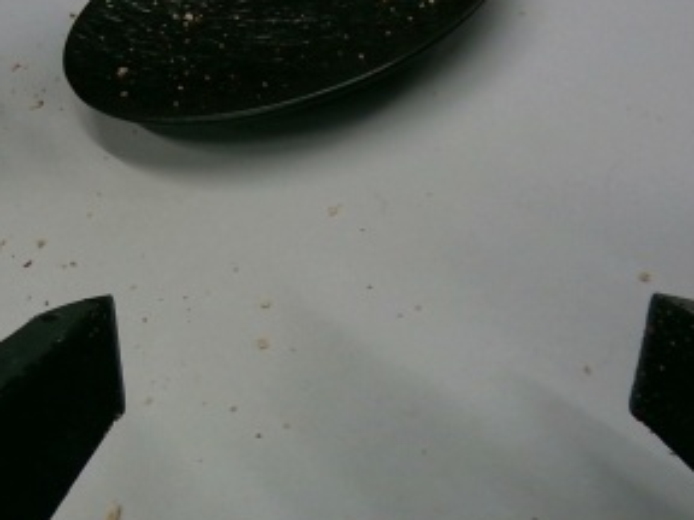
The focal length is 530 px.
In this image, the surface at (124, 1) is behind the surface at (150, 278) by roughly 9.8 cm.
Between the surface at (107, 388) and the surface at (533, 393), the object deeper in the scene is the surface at (533, 393).
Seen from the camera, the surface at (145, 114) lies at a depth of 19.3 cm.
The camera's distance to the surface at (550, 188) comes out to 16.1 cm.
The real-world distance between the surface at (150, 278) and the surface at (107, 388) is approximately 9.6 cm.
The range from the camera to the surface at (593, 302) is 13.6 cm.
